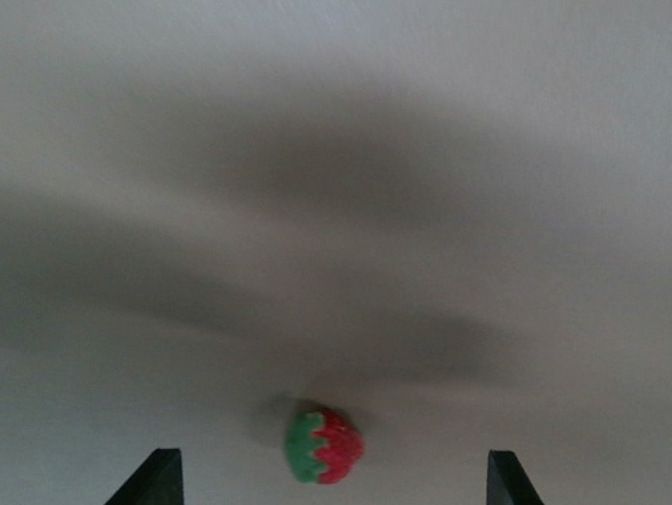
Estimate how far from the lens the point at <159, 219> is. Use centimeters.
Maybe 18.9 cm.

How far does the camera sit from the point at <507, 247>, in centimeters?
Close to 20.0 cm.

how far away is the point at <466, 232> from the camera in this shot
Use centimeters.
19.7 cm from the camera.

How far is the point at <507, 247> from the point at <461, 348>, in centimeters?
About 4.9 cm, straight-line.

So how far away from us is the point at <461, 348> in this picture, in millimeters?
217 mm, roughly.

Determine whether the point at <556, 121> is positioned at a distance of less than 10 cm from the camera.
No.

